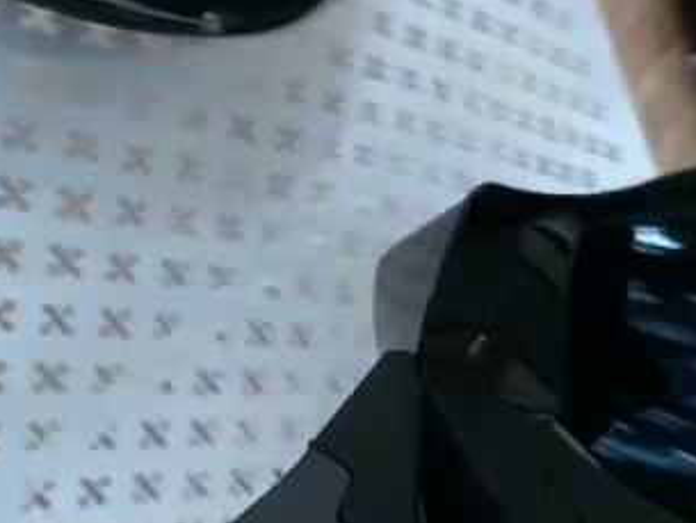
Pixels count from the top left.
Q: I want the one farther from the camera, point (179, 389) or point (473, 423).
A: point (179, 389)
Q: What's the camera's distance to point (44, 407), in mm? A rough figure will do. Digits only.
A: 147
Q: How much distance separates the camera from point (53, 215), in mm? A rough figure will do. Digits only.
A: 146
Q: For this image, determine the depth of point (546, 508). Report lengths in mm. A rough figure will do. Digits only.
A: 63
